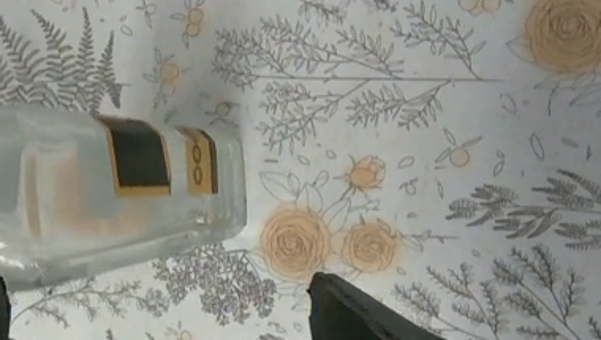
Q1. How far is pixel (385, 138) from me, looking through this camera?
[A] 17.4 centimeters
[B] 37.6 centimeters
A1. [B]

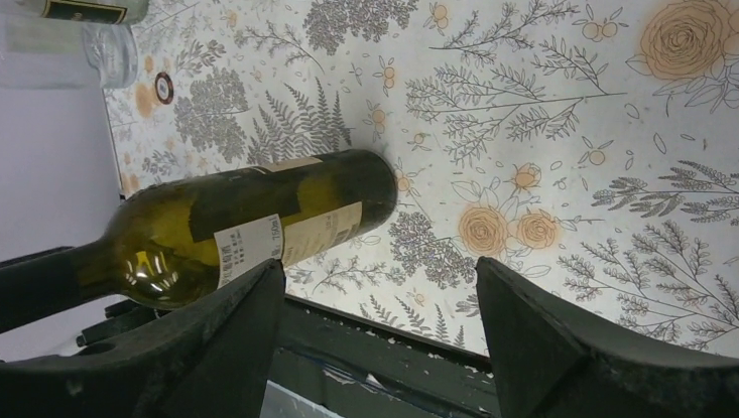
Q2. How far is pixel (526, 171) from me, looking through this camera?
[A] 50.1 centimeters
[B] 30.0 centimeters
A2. [B]

